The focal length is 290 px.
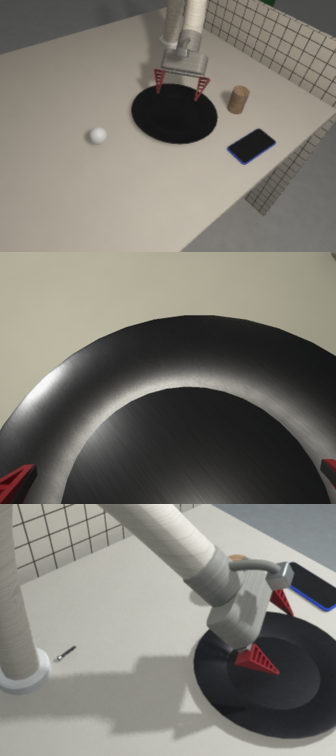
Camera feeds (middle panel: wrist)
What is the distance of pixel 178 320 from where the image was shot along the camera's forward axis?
227 mm

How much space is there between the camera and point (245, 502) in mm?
172

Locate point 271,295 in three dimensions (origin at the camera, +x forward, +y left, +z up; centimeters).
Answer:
(24.7, -8.6, 6.9)

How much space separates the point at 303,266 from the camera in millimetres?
259

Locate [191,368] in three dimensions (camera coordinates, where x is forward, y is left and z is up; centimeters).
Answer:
(21.3, -1.7, 0.7)

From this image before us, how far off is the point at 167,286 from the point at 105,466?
0.165m

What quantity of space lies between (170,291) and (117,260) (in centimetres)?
7.4

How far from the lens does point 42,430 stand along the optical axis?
7.79 inches

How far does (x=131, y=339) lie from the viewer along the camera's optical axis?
8.83 inches

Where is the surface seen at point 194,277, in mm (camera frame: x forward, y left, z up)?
(268, -25, 93)

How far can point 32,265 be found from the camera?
0.305m

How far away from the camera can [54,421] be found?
0.201 meters

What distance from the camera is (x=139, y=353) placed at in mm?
220

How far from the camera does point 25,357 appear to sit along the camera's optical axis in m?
0.245

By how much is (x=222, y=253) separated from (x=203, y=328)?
4.03 inches

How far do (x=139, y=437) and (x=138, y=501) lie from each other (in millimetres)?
39
